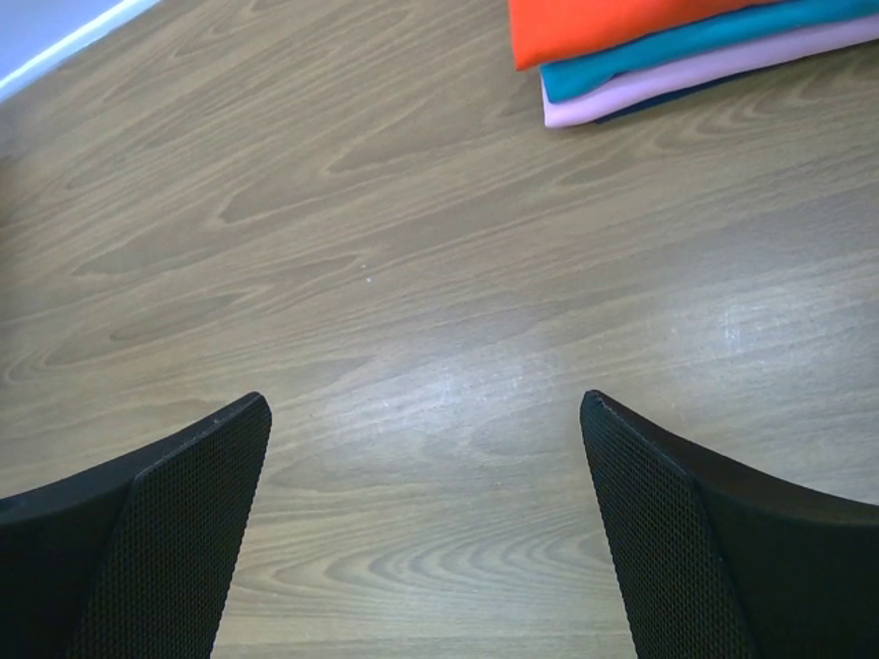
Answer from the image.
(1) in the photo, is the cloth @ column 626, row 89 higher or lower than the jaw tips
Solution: higher
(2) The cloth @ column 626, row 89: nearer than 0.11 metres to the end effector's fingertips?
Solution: no
